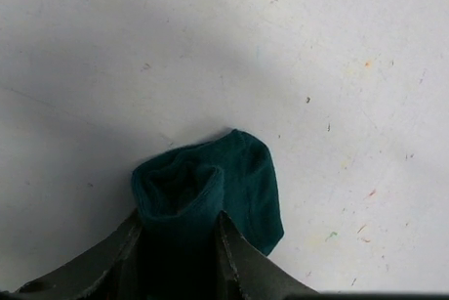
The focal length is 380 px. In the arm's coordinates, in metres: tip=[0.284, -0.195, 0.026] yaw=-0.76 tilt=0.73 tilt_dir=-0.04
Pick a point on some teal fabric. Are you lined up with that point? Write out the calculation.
Teal fabric: pixel (183, 188)
Where the gripper would land if lowered straight down: (179, 213)
Offset right in the picture ≈ 0.004 m
Offset up in the picture ≈ 0.008 m
Picture right, in the arm's axes = (cos(yaw), sin(yaw)) = (cos(-0.76), sin(-0.76)) = (0.725, -0.689)
Picture up, in the arm's axes = (-sin(yaw), cos(yaw)) = (0.689, 0.725)
Move = offset right · picture right + offset up · picture up = 0.004 · (0.725, -0.689) + 0.008 · (0.689, 0.725) = (0.008, 0.003) m
Goal = tip + move = (0.284, -0.195) + (0.008, 0.003) = (0.292, -0.192) m
Length of the move = √(0.008² + 0.003²) = 0.009 m
Lined up (within 0.02 m)? 0.009 < 0.02, so yes
